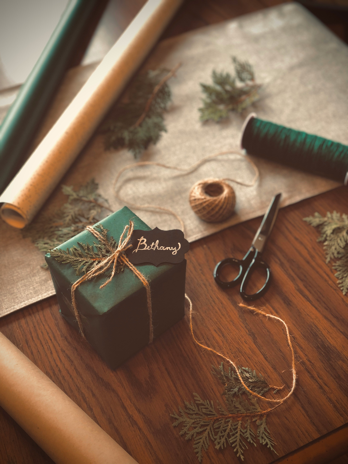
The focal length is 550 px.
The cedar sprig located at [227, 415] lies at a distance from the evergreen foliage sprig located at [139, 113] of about 44 cm.
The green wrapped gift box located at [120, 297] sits 50 cm from the camera.
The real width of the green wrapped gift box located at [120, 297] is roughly 12 cm.
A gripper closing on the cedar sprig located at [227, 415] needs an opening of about 8 cm.
